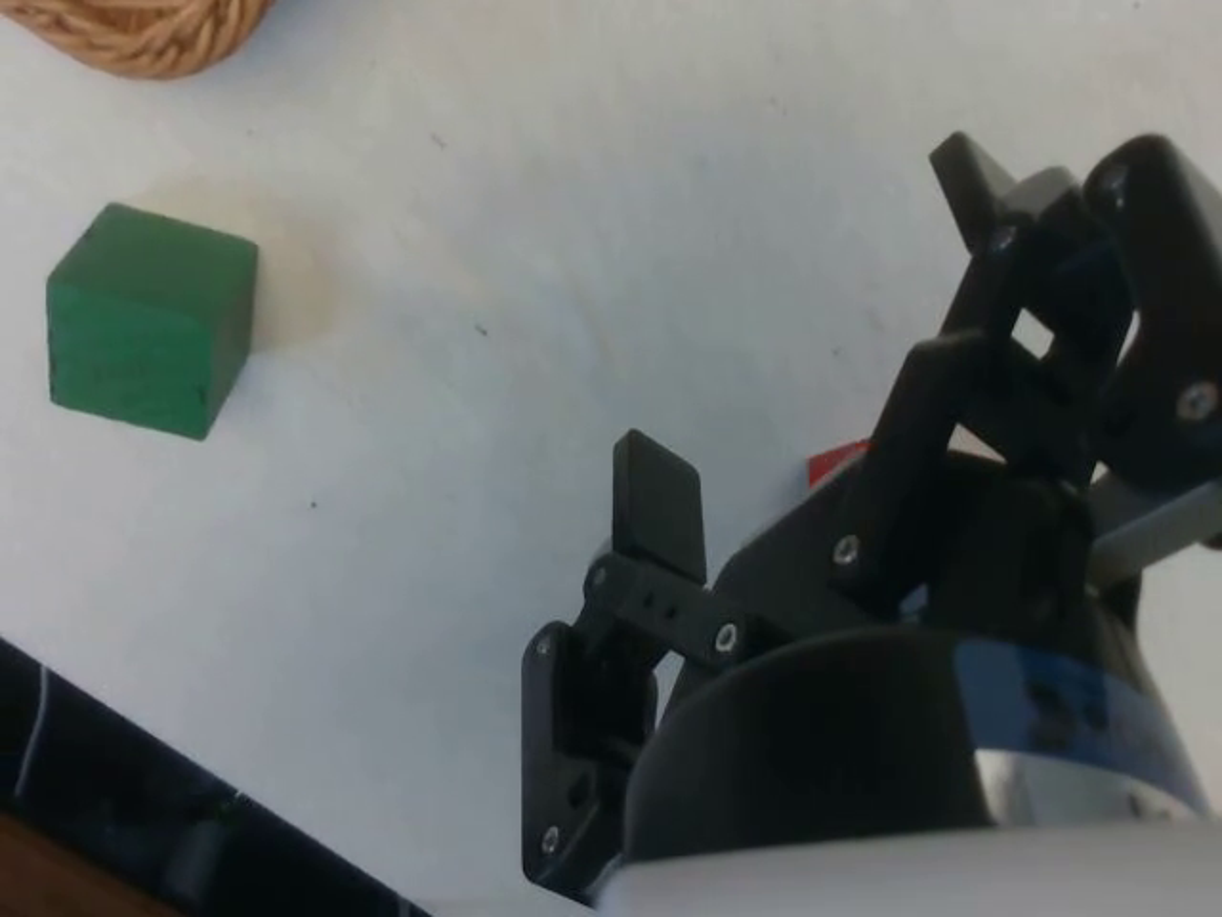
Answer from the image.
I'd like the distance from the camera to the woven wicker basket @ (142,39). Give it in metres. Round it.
about 0.28 m
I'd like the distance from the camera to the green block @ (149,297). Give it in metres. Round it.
about 0.35 m
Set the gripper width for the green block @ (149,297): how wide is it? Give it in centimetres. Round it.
about 7 cm
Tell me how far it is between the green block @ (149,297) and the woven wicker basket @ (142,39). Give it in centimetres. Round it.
about 9 cm
